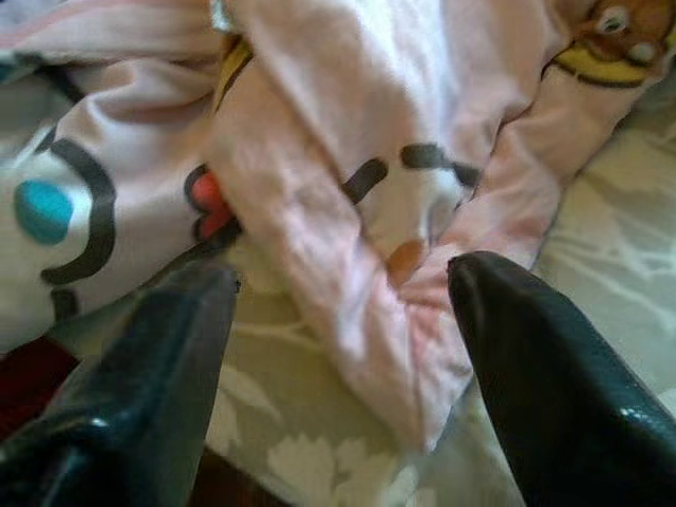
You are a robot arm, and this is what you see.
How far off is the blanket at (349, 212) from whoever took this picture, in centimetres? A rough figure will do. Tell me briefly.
In this image, the depth of the blanket at (349, 212) is roughly 18cm.
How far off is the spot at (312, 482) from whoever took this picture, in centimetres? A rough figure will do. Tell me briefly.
In this image, the depth of the spot at (312, 482) is roughly 21cm.
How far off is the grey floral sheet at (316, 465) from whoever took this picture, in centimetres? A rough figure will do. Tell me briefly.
In this image, the depth of the grey floral sheet at (316, 465) is roughly 20cm.
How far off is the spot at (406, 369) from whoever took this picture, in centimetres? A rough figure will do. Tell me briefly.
In this image, the depth of the spot at (406, 369) is roughly 17cm.
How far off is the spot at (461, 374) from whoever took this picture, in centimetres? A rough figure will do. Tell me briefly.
In this image, the depth of the spot at (461, 374) is roughly 17cm.
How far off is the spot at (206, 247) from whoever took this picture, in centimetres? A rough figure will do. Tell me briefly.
In this image, the depth of the spot at (206, 247) is roughly 21cm.
